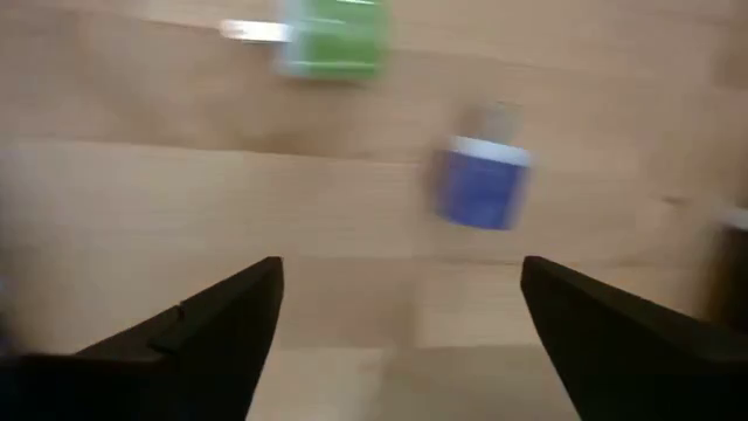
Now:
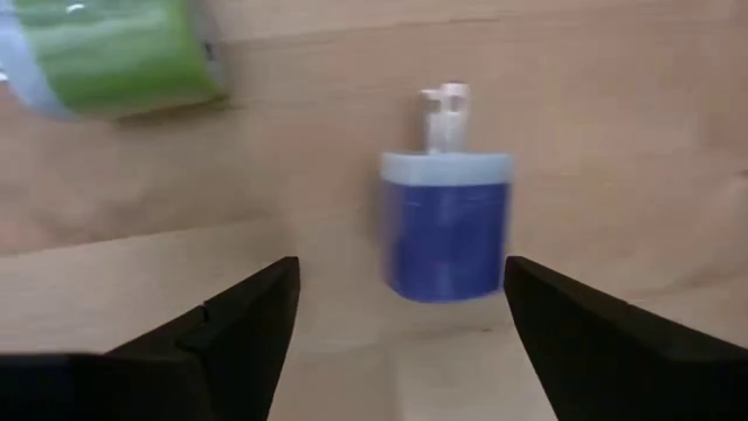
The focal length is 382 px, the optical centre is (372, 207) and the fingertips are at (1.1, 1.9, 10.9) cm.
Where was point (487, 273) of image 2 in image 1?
[499, 216]
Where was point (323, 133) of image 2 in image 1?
[411, 114]
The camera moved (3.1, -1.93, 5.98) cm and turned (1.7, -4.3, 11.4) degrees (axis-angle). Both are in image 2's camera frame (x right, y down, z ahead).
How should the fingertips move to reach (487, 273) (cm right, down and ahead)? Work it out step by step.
In image 1: (499, 216)
Lens distortion: small
Corrected for the turn = (499, 216) rotated by (-1.7, 4.3, -11.4) degrees = (532, 199)
Shift in y = 199 - 273 = -74 px
Pixels from centre = 199 - 207 = -8 px
Depth = (focal length * move down - pixels from centre * move ahead) / shift = (382 * (-1.93) - (-8) * 5.98) / (-74) = (-737.26 - (-47.84)) / (-74) = -689.42 / (-74) = 9.3 cm
Right of the camera = (x - centre x) * depth / focal length = (487 - 372) * 9.3 / 382 = 2.8 cm
Down from the camera = (y - centre y) * depth / focal length = (273 - 207) * 9.3 / 382 = 1.6 cm
Offset = (right, down, depth) - fingertips = (2.8, 1.6, 9.3) - (1.1, 1.9, 10.9) = (1.7, -0.3, -1.6) cm
Is that point where the fingertips would close? yes
